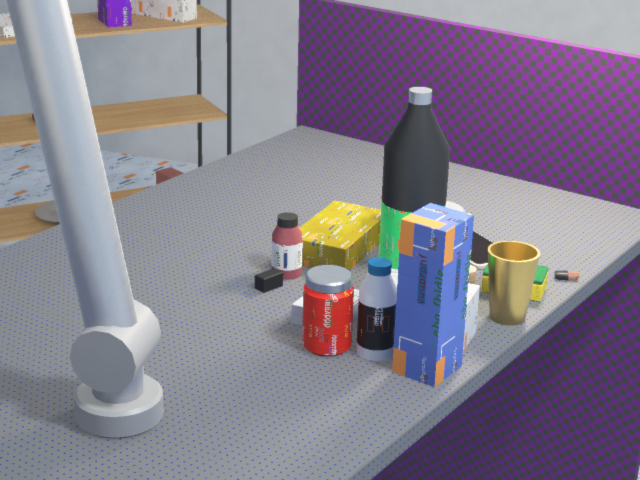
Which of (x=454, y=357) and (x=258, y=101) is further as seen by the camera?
(x=258, y=101)

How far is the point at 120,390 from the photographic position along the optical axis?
4.600 ft

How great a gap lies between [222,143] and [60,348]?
3041 millimetres

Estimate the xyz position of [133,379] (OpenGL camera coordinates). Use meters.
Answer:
(-0.212, -0.158, -1.405)

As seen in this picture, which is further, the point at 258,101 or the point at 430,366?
the point at 258,101

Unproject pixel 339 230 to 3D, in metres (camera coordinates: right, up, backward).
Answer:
(0.029, 0.014, -1.872)

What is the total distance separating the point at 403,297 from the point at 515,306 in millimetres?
229

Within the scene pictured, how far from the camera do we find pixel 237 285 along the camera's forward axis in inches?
70.20

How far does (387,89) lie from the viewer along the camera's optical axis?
2323 mm

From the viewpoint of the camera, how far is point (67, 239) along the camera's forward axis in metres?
1.34

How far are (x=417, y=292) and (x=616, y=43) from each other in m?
2.73

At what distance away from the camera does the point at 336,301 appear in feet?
5.12

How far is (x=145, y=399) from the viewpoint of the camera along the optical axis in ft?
4.65

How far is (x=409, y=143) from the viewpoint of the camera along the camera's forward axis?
1.62 meters

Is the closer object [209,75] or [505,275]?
[505,275]

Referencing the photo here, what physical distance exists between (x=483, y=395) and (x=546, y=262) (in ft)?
1.95

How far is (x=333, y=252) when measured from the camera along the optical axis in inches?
71.61

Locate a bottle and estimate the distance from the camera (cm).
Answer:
(287, 246), 178.4 cm

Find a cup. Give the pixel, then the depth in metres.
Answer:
(511, 280), 1.655 metres
